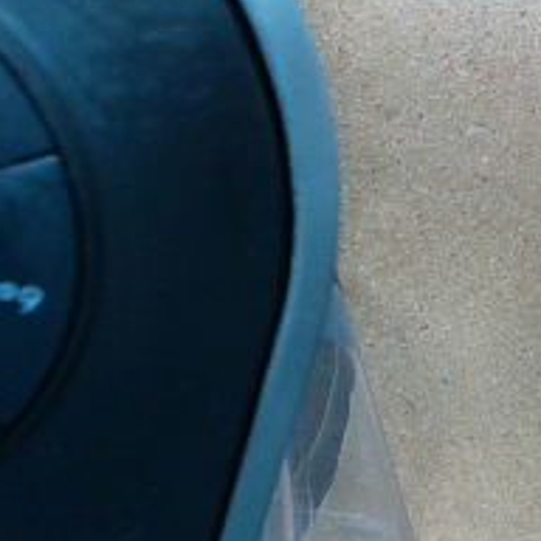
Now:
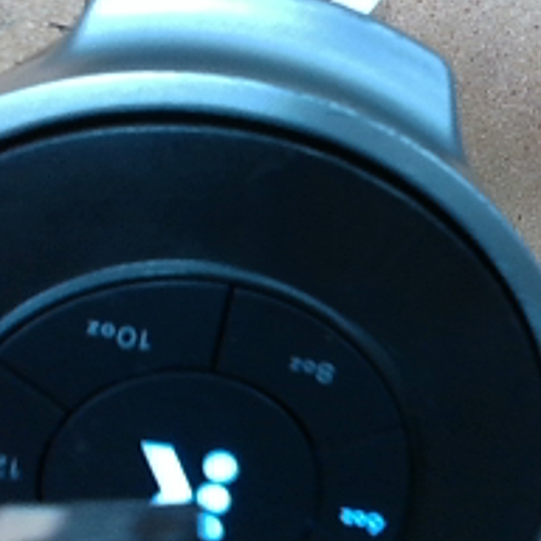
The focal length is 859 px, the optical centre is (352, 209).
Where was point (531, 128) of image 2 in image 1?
[430, 15]
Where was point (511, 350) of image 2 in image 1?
[208, 31]
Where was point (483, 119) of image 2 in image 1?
[377, 4]
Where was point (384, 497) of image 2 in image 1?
[42, 256]
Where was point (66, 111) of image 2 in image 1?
out of view
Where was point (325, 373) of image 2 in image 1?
out of view
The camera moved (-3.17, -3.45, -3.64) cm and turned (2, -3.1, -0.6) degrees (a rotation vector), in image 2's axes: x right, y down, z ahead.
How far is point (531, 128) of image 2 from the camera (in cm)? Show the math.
In image 1: (430, 15)
Lens distortion: small
With the camera's turn undone = (430, 15) rotated by (-2, 3.1, 0.6) degrees = (478, 46)
Disparity in y = 46 - 128 = -82 px
Pixels from centre = 46 - 209 = -163 px
Depth = (focal length * move down - pixels from centre * move ahead) / disparity = (859 * (-3.45) - (-163) * (-3.64)) / (-82) = (-2963.55 - 593.32) / (-82) = -3556.87 / (-82) = 43.4 cm
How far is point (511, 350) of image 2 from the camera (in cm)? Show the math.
In image 1: (208, 31)
Lens distortion: small
With the camera's turn undone = (208, 31) rotated by (-2, 3.1, 0.6) degrees = (258, 62)
Disparity in y = 62 - 350 = -288 px
Pixels from centre = 62 - 209 = -147 px
Depth = (focal length * move down - pixels from centre * move ahead) / disparity = (859 * (-3.45) - (-147) * (-3.64)) / (-288) = (-2963.55 - 535.08) / (-288) = -3498.63 / (-288) = 12.1 cm
